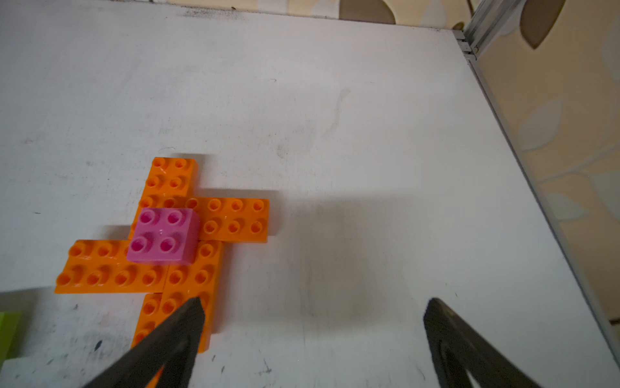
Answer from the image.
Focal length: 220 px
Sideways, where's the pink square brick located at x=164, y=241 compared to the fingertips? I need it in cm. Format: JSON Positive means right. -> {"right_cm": -10}
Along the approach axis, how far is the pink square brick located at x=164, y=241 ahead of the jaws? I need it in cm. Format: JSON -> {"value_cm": 5}
